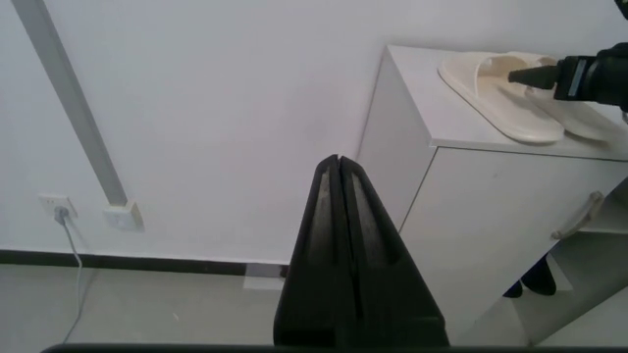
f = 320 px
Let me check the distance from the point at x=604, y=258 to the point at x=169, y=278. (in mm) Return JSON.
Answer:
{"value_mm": 1162}
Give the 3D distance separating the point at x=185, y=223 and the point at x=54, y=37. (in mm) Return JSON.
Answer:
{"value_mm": 516}
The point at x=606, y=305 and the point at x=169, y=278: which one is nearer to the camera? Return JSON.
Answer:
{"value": "point at x=606, y=305"}
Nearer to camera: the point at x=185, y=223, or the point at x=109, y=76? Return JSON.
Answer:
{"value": "point at x=109, y=76"}
